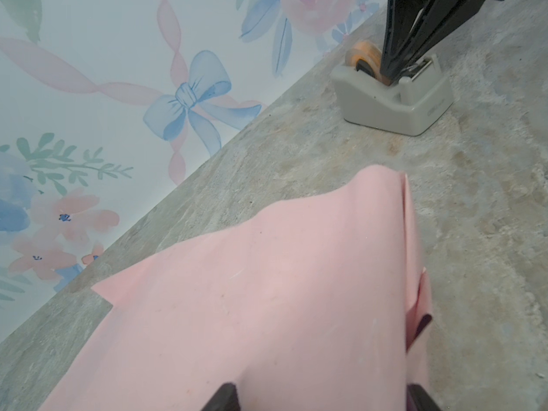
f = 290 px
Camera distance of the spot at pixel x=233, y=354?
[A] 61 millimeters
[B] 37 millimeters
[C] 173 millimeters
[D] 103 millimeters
[D]
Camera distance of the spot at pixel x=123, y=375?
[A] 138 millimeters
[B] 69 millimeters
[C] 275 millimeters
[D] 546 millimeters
[A]
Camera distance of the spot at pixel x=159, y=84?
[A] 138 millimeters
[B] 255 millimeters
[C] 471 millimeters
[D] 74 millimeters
[C]
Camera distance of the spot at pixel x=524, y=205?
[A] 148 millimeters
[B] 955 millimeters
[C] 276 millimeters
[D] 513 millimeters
[A]
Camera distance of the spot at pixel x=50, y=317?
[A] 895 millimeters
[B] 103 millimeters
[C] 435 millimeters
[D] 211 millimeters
[C]
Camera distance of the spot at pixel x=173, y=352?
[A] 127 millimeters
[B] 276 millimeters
[A]
